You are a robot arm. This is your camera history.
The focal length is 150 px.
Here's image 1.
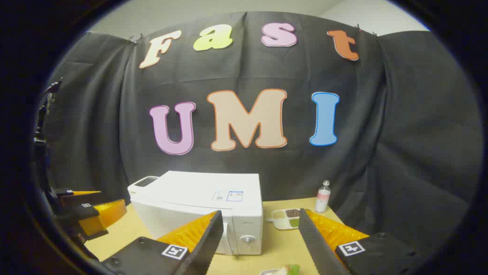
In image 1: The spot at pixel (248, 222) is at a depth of 33.3 cm.
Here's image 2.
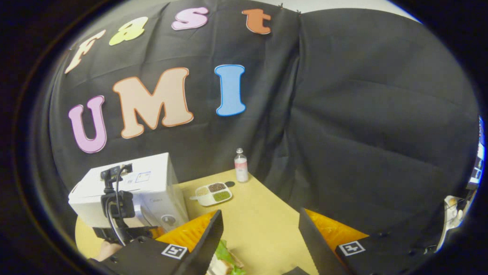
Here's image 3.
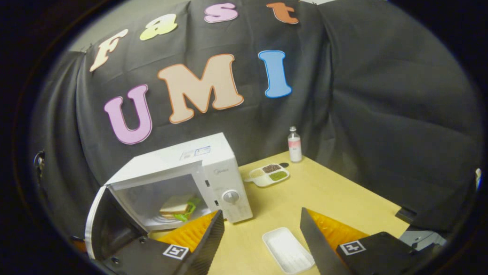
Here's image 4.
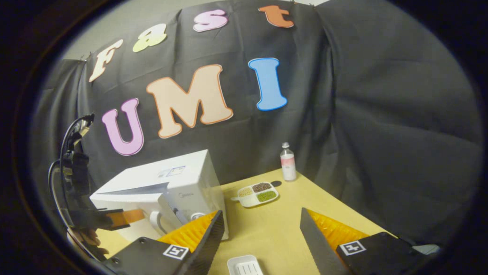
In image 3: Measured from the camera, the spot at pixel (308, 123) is 85.9 cm away.
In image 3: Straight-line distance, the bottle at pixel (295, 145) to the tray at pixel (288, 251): 53.6 cm.
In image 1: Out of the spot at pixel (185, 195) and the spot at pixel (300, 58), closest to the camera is the spot at pixel (185, 195).
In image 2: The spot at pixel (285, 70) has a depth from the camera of 82.4 cm.
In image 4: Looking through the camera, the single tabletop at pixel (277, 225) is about 38.2 cm away.
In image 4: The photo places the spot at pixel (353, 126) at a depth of 66.0 cm.
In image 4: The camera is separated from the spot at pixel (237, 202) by 56.8 cm.
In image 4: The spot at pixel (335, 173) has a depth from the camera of 82.1 cm.
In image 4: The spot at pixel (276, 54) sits 66.0 cm from the camera.
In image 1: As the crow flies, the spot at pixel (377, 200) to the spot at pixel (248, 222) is 89.3 cm.
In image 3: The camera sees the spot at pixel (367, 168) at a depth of 68.7 cm.
